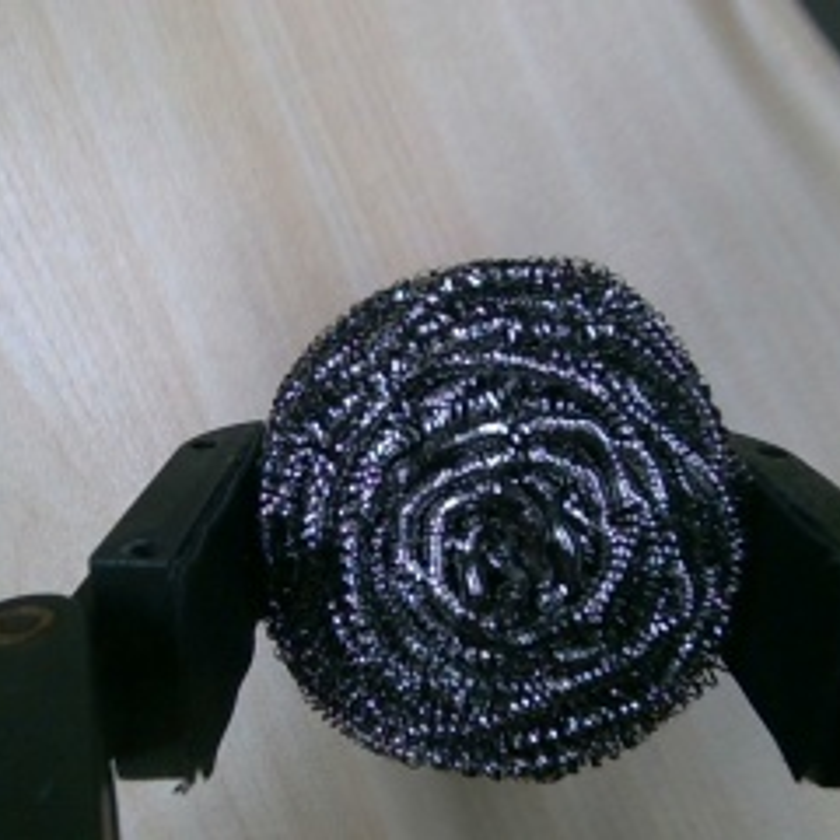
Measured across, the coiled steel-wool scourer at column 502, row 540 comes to 4 centimetres.
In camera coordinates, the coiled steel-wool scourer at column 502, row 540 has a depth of 7 centimetres.
